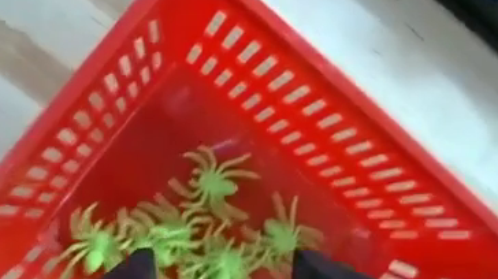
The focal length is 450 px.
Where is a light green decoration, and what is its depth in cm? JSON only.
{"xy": [282, 237], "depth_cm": 18.4}
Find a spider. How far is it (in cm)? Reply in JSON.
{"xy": [100, 244], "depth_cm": 17.0}
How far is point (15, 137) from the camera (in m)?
0.17
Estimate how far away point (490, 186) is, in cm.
20.9
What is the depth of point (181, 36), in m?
0.15
